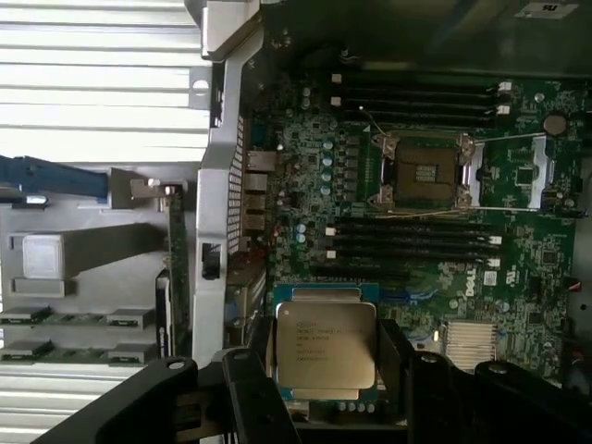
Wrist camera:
Of point x=167, y=210 and point x=581, y=105, which one is farther from the camera? Answer in a sentence. I'd go with point x=581, y=105.
What is the distance between the camera and point x=458, y=47, in mm? Answer in a sentence. I'd estimate 285 millimetres.
i need the depth for point x=274, y=140
(Unit: mm) Tell me briefly. Roughly 341 millimetres.
For this image, determine the depth of point x=367, y=235. (Unit: mm) Tell me briefly. Depth: 340 millimetres.
How far does point x=44, y=183 lie from the point of view of this shot, in mm? Tell me briefly. Depth: 250 millimetres.
the depth at point x=180, y=145, in mm? Answer in a sentence. The depth is 364 millimetres.
Not the pixel distance, the real one: how far is point x=180, y=145 from point x=367, y=235, in mm? Answer in a sentence. I get 204 millimetres.
